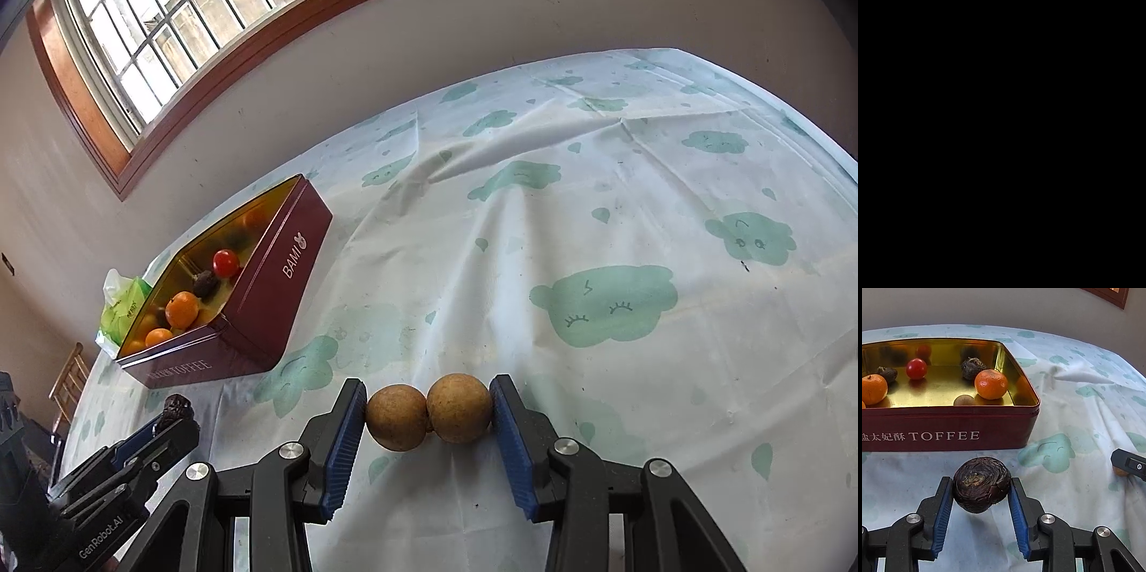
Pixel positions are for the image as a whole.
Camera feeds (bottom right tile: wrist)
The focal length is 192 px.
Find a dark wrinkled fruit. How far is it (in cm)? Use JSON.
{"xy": [981, 485], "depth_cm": 10.8}
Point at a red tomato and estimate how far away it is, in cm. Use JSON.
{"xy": [916, 368], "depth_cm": 24.2}
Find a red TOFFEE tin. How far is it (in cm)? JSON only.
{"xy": [920, 434], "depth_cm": 15.5}
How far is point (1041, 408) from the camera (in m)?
0.230
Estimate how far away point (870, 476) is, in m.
0.144
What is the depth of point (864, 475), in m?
0.143
